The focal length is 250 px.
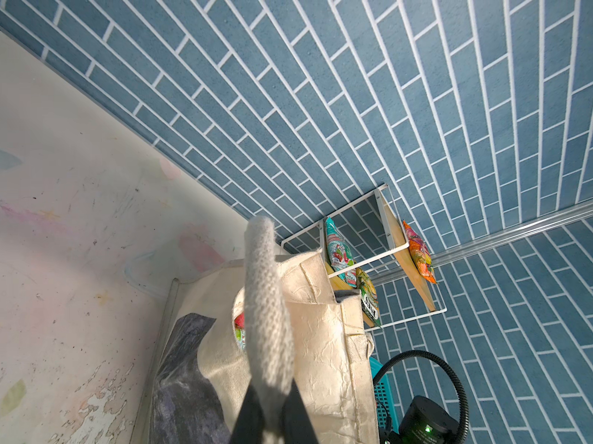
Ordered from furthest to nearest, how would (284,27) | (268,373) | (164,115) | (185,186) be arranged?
(185,186), (164,115), (284,27), (268,373)

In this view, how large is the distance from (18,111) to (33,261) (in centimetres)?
23.4

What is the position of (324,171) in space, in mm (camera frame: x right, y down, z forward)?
(68, -119, 668)

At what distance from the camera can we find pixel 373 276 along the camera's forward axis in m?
1.069

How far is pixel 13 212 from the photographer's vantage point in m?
0.301

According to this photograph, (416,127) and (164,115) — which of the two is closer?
(164,115)

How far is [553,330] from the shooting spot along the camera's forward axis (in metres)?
0.732

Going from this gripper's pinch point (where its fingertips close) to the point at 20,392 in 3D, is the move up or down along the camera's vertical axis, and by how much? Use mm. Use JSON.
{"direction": "down", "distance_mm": 122}

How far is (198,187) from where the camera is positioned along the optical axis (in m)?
0.615

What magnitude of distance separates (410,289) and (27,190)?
1092mm

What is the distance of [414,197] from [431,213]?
4.02 inches

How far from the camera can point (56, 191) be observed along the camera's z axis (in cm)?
35.4

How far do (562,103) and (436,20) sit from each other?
0.345 metres

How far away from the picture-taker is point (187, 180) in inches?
23.44

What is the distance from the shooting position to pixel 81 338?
0.990 ft

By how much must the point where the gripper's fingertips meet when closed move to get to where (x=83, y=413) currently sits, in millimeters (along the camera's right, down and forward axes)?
(-261, 169, 182)

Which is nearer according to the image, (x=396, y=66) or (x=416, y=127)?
(x=396, y=66)

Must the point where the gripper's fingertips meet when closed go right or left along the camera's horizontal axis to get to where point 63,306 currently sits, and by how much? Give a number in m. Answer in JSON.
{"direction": "left", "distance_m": 0.308}

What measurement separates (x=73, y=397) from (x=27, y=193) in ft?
0.896

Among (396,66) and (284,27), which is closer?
(284,27)

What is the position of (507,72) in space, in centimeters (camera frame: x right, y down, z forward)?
(38.6, -25.6, 53.4)

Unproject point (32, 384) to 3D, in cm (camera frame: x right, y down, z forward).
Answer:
(-31.1, 17.8, 24.6)

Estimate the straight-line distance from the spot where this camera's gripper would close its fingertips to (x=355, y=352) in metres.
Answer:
0.330

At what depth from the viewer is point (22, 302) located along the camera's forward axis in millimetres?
269

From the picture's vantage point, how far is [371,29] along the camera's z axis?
462 mm

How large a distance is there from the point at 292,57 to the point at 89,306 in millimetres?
510

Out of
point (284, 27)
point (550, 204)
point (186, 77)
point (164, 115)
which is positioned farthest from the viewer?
point (550, 204)
